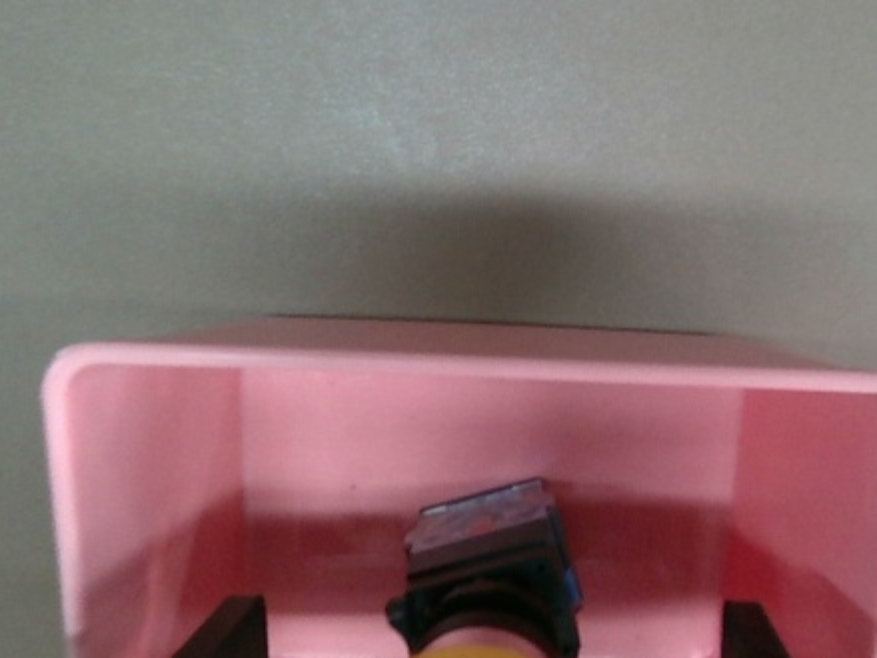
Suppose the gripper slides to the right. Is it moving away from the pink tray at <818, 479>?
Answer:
No
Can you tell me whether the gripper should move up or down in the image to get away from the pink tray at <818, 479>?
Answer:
Down
